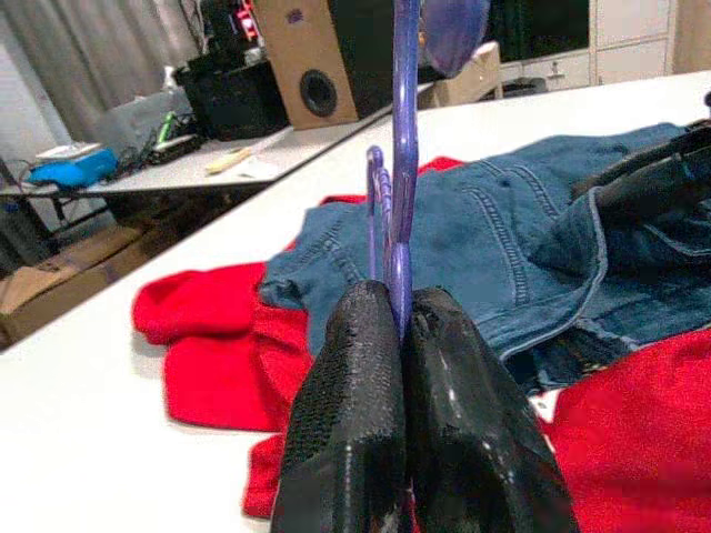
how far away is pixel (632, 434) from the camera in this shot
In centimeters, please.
Roughly 17.5 cm.
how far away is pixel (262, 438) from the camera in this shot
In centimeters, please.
Roughly 28.3 cm.
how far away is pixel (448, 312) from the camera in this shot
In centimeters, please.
Roughly 7.8 cm.
